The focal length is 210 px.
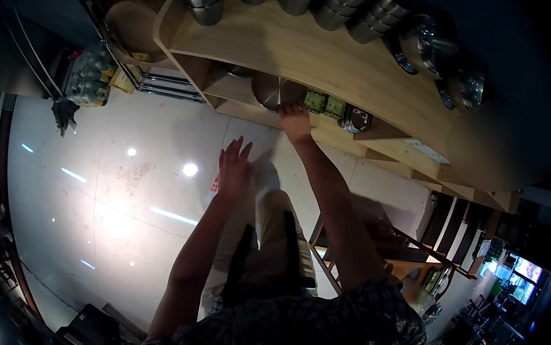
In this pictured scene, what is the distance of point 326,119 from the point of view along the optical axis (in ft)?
2.346

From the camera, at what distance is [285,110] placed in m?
0.556

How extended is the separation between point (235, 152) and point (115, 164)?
105.7cm

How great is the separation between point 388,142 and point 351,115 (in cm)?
31.1

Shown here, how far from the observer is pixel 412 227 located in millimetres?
1458

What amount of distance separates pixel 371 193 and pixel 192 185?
3.761 feet

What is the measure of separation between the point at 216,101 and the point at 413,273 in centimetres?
124.7

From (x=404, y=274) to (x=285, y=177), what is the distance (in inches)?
31.40

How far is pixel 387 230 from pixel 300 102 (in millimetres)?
1220

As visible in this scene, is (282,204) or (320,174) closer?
(320,174)

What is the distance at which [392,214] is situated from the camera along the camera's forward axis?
4.424ft

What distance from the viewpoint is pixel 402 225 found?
139.3cm

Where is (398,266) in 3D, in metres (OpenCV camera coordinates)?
(0.492, 0.363, 0.652)

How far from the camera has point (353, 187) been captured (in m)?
1.247

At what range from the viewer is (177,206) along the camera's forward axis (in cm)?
115.3

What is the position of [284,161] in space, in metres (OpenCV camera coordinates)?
(0.048, -0.060, 1.171)

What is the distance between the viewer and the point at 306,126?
0.530 meters

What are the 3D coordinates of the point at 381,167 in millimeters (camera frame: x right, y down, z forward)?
(730, -33, 1287)

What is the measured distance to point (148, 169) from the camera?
3.501 ft

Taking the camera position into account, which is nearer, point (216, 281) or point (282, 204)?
point (216, 281)
